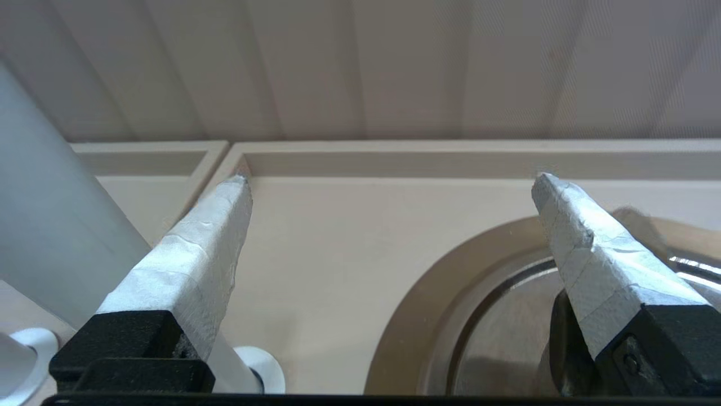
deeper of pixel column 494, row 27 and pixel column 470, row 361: pixel column 494, row 27
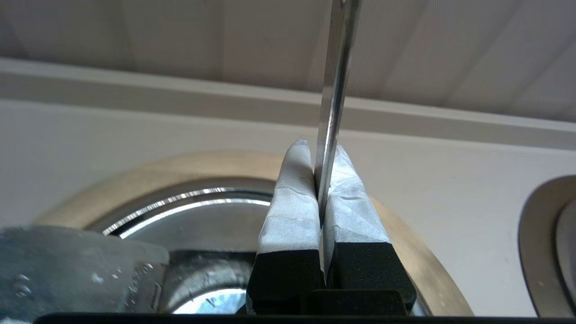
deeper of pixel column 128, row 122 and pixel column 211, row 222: pixel column 128, row 122
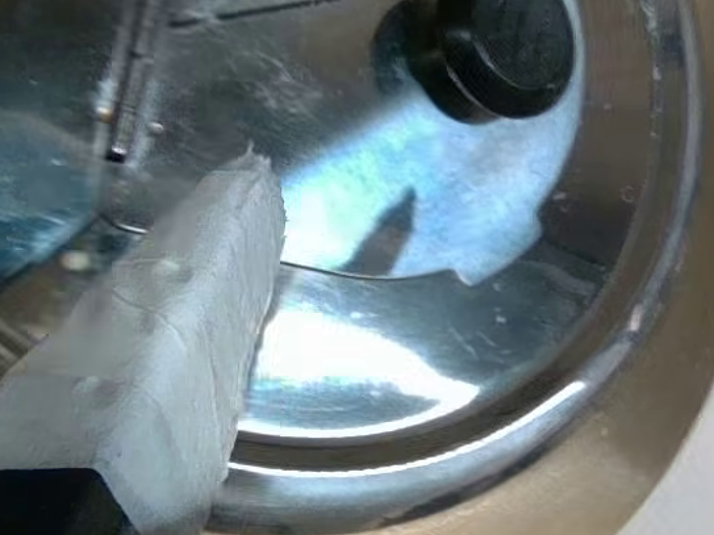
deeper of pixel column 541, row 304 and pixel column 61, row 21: pixel column 541, row 304
